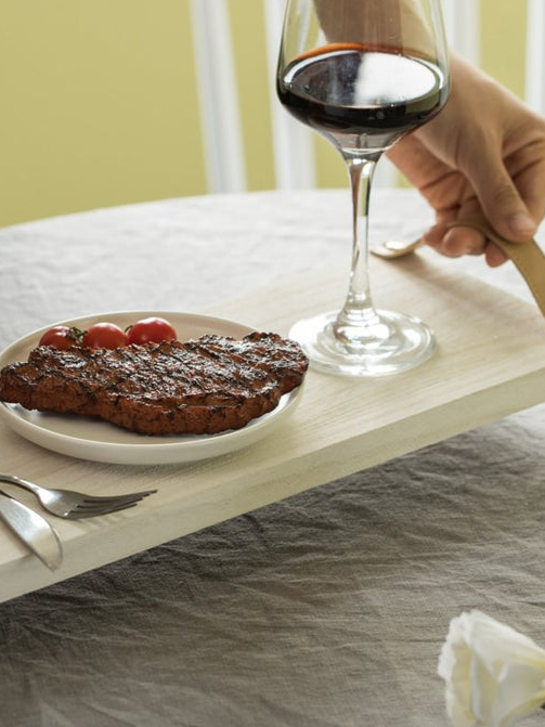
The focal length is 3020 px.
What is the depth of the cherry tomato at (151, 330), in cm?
147.4
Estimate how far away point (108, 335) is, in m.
1.463
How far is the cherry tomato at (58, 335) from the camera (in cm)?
146.2
